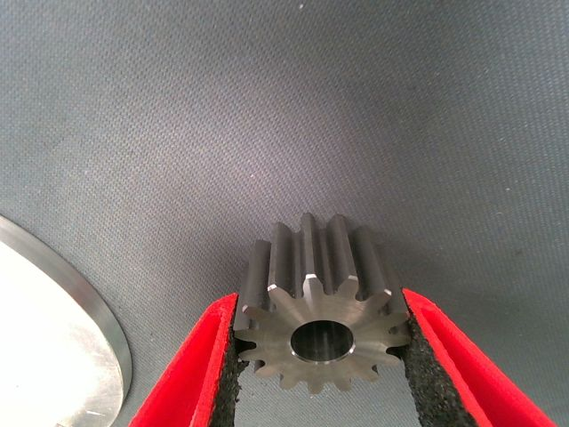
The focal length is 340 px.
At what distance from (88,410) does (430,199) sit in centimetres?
13.8

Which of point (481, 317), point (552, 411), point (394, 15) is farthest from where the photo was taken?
point (552, 411)

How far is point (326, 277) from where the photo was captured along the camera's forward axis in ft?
0.251

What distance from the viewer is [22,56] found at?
71mm

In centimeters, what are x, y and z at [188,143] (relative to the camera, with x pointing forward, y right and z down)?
(8.1, -2.3, -1.8)

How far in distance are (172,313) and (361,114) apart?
0.082 m

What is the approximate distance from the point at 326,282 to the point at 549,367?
0.105m

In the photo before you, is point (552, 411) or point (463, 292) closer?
point (463, 292)

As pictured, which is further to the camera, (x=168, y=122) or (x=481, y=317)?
(x=481, y=317)

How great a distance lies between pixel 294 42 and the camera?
7.0 cm

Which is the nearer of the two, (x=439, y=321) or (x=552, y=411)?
(x=439, y=321)

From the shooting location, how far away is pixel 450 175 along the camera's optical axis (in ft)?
0.278

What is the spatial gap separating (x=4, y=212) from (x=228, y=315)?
0.066 m

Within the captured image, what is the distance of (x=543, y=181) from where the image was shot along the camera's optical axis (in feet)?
0.279

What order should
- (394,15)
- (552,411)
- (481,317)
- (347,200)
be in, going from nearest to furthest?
1. (394,15)
2. (347,200)
3. (481,317)
4. (552,411)

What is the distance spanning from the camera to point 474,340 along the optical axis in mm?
114

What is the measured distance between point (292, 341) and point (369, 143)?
5.1cm

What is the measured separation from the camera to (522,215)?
0.295 ft

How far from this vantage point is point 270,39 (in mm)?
70

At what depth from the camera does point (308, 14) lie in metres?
0.067

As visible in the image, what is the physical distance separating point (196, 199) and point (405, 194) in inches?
2.10

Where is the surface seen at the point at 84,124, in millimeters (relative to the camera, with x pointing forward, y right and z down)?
(79, -47, -22)

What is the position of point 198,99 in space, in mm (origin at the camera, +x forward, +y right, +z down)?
(76, -19, -27)
